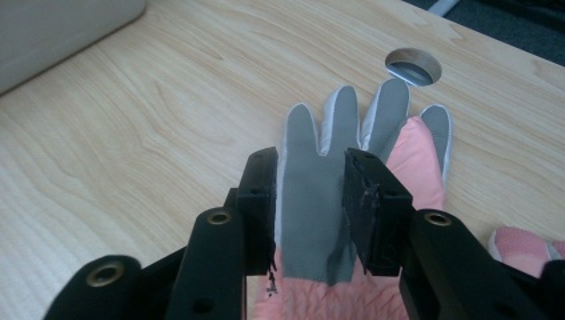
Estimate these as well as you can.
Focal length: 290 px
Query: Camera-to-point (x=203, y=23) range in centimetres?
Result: 29.5
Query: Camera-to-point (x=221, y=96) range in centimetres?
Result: 24.4
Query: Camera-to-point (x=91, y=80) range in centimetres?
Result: 25.5
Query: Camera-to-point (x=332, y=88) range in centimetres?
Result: 24.7
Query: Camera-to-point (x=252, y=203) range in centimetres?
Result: 7.5
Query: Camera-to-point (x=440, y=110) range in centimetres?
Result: 20.5
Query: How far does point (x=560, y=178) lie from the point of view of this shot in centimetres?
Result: 20.3
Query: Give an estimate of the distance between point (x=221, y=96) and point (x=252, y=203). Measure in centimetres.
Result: 18.6
